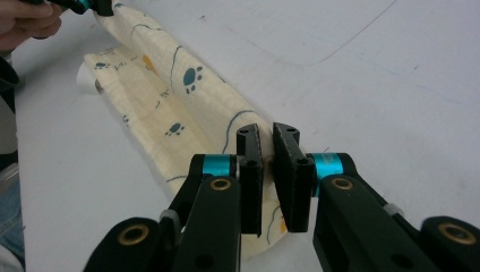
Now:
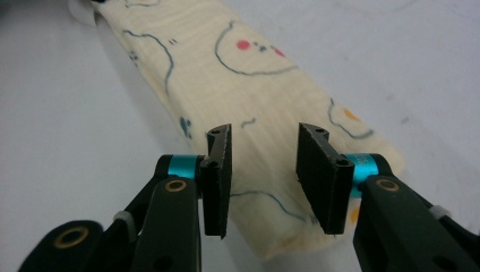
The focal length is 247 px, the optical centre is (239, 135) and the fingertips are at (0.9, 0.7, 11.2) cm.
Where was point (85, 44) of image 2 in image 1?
[89, 111]
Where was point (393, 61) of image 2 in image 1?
[318, 103]
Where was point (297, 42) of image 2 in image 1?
[248, 95]
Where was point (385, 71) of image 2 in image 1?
[312, 112]
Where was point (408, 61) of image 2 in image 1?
[329, 102]
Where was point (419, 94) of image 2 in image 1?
[337, 127]
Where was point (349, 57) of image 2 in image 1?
[286, 103]
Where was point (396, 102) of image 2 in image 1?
[320, 135]
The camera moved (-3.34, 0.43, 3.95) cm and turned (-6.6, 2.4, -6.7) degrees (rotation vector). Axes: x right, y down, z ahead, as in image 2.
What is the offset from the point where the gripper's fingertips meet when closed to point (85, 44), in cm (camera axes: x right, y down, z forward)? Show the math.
In image 1: (89, 111)
Lens distortion: small
Without the rotation = (89, 111) rotated by (6.6, -2.4, 6.7) degrees = (77, 62)
Parallax in y = 62 − 44 = 18 px
Pixels from centre = 62 − 135 = -73 px
Depth = (focal length × move down − pixels from centre × move ahead) ÷ parallax = (247 × 0.43 − (-73) × 3.95) ÷ 18 = (106.21 − (-288.35)) ÷ 18 = 394.56 ÷ 18 = 21.9 cm
Right of the camera = (x − centre x) × depth ÷ focal length = (85 − 239) × 21.9 ÷ 247 = -13.7 cm
Down from the camera = (y − centre y) × depth ÷ focal length = (44 − 135) × 21.9 ÷ 247 = -8.1 cm
From the fingertips = (right, down, depth) − fingertips = (-13.7, -8.1, 21.9) − (0.9, 0.7, 11.2) = (-14.6, -8.8, 10.7) cm
Would the fingertips close on that exact spot? no
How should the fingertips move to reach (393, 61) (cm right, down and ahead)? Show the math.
In image 1: (318, 103)
Lens distortion: small
Without the rotation = (318, 103) rotated by (6.6, -2.4, 6.7) degrees = (313, 83)
Parallax in x = 313 − 393 = -80 px
Pixels from centre = 313 − 239 = 74 px
Depth = (focal length × move right − pixels from centre × move ahead) ÷ parallax = (247 × (-3.34) − 74 × 3.95) ÷ (-80) = (-824.98 − 292.3) ÷ (-80) = -1117.28 ÷ (-80) = 14.0 cm
Right of the camera = (x − centre x) × depth ÷ focal length = (393 − 239) × 14.0 ÷ 247 = 8.7 cm
Down from the camera = (y − centre y) × depth ÷ focal length = (61 − 135) × 14.0 ÷ 247 = -4.2 cm
From the fingertips = (right, down, depth) − fingertips = (8.7, -4.2, 14.0) − (0.9, 0.7, 11.2) = (7.8, -4.9, 2.8) cm
Would the fingertips close on that exact spot? no
